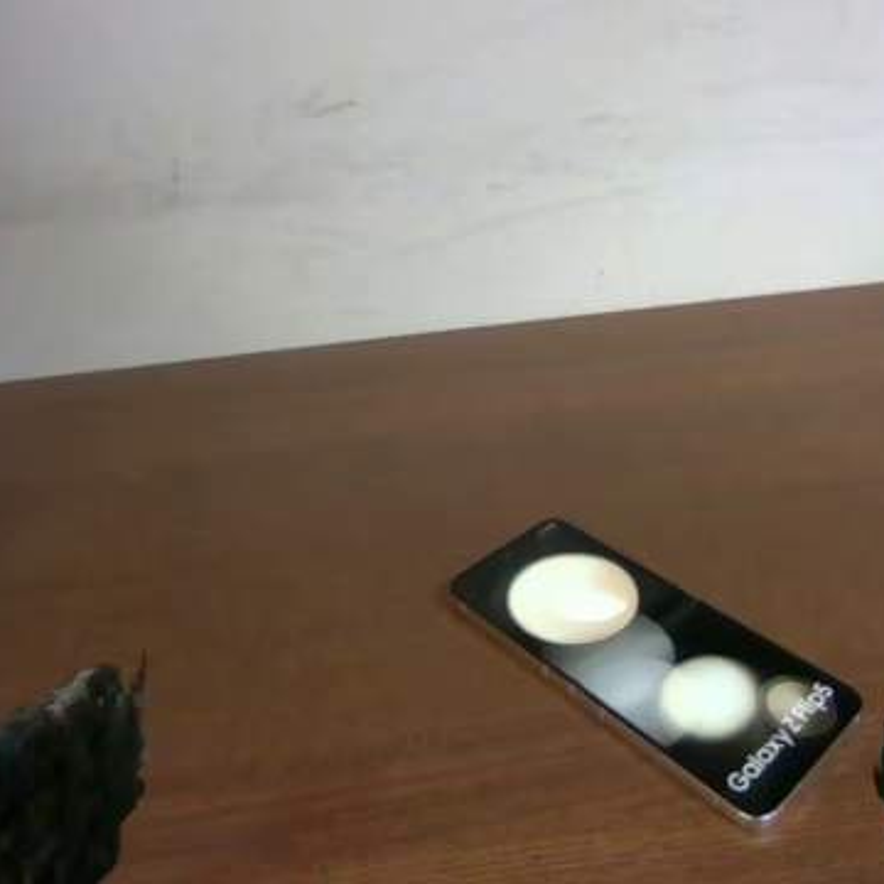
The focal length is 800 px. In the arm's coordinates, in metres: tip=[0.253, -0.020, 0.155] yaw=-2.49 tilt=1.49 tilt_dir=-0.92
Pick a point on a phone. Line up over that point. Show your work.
Phone: pixel (718, 698)
Where the gripper would land: below the image
Gap right in the image ≈ 0.059 m
Gap up in the image ≈ 0.144 m
Image right, in the arm's axes = (cos(yaw), sin(yaw)) = (cos(-2.49), sin(-2.49)) = (-0.795, -0.606)
Image up, in the arm's axes = (-sin(yaw), cos(yaw)) = (0.606, -0.795)
Move = gap right · image right + gap up · image up = 0.059 · (-0.795, -0.606) + 0.144 · (0.606, -0.795) = (0.040, -0.150) m
New position = tip + move = (0.253, -0.020) + (0.040, -0.150) = (0.293, -0.170) m
Distance to move = √(0.040² + (-0.150)²) = 0.155 m
Lined up already (within 0.02 m)? 0.155 ≥ 0.02, so no
